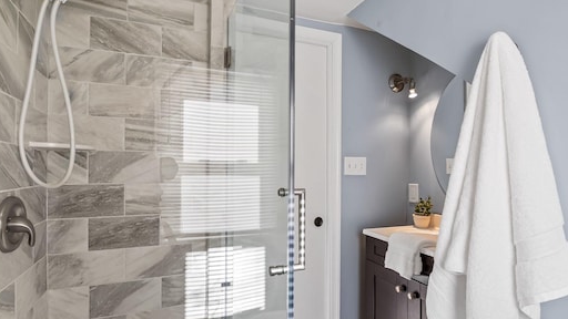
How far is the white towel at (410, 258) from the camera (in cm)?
143.6
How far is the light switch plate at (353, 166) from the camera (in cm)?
197.8
